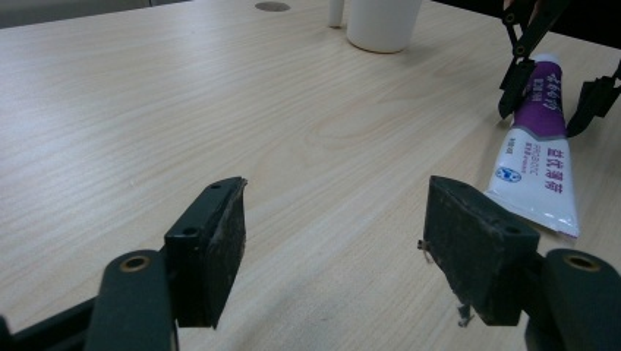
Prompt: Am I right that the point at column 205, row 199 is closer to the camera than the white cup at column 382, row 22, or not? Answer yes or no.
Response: Yes

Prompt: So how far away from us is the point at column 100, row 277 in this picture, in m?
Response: About 0.131 m

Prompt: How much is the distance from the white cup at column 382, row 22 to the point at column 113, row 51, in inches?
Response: About 10.2 in

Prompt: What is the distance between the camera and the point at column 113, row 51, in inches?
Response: About 11.6 in

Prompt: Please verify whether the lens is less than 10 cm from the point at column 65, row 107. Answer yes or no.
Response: No

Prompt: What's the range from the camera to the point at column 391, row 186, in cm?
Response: About 18.5 cm

